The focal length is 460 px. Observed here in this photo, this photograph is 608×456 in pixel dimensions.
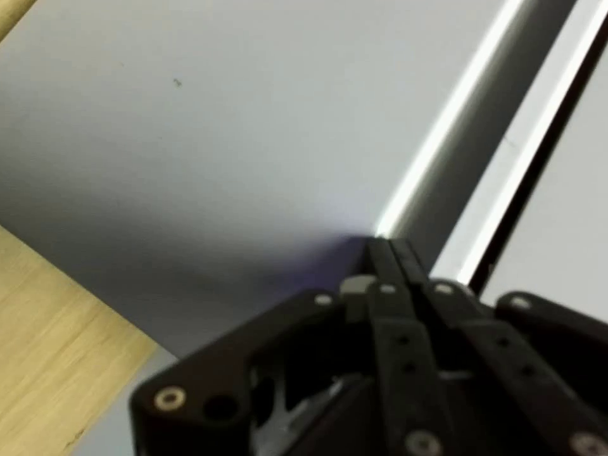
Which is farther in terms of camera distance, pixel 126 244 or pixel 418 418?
pixel 126 244

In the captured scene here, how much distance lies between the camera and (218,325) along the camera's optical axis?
17.2 centimetres

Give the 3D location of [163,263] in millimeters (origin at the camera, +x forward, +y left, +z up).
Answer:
(174, 53, -14)

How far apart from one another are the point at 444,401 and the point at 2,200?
0.177 metres

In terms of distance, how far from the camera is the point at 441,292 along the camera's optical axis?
5.02 inches

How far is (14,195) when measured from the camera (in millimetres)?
179

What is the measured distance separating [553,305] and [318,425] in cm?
6.9

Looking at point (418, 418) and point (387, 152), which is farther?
point (387, 152)

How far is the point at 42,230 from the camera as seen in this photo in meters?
0.177

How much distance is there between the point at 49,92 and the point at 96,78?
0.020m

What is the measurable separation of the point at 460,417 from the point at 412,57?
0.142 metres

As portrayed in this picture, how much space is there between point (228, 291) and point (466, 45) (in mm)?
134

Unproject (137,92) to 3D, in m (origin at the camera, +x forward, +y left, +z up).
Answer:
(0.182, 0.066, 0.053)

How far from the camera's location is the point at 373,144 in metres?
0.179

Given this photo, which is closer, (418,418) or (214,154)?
(418,418)

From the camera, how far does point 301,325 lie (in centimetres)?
11.5

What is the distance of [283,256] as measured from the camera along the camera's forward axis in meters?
0.174

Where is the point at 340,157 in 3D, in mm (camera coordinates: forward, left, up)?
(179, -14, 27)

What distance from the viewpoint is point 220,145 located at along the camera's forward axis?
7.04 inches

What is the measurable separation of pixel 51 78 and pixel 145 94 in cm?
3.9

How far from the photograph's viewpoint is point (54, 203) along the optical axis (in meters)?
0.178
